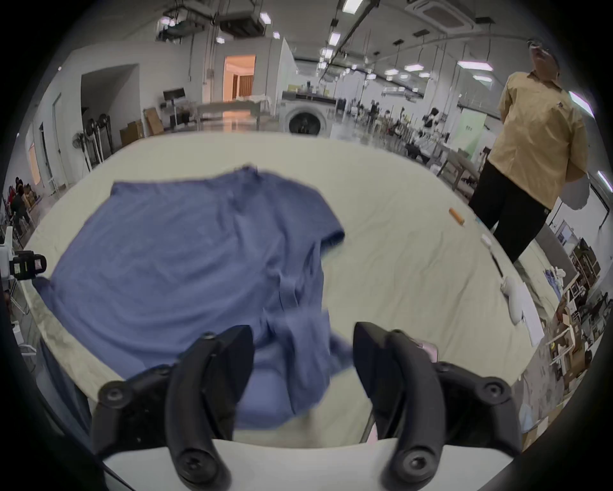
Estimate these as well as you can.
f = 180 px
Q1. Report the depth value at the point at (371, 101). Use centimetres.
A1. 537.8 centimetres

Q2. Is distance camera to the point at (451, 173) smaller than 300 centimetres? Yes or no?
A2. yes

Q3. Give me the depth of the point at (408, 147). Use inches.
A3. 144.1 inches

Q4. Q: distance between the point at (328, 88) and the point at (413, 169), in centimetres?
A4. 707.7 centimetres

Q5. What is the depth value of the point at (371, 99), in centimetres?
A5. 533.7 centimetres

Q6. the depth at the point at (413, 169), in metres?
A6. 0.789 metres

